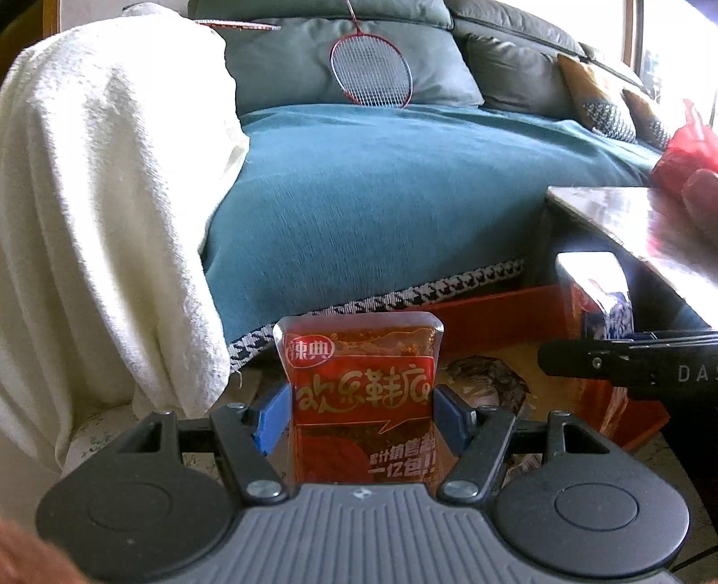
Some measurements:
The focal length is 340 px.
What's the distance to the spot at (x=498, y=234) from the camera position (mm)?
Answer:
Close to 313 millimeters.
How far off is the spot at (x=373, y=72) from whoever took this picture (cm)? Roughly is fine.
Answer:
Estimated at 62 centimeters.
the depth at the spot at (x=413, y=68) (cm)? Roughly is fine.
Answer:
66 centimeters from the camera.
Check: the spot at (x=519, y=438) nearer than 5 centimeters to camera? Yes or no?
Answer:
no
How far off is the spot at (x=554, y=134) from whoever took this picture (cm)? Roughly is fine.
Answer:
The depth is 49 centimeters.
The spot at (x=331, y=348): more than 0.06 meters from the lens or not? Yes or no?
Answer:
yes
